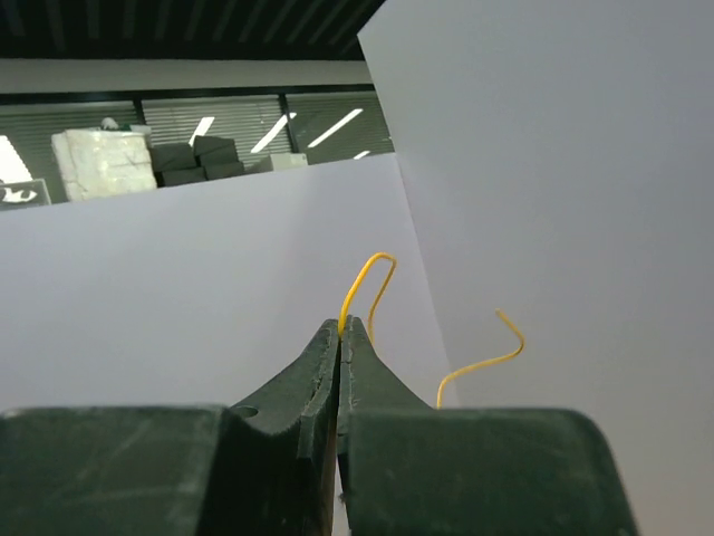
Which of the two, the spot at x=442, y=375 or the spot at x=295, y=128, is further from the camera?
the spot at x=295, y=128
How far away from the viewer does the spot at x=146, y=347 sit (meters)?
0.725 m
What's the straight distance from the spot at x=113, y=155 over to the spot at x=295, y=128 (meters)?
2.145 m
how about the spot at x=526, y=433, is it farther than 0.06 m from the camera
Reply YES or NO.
NO
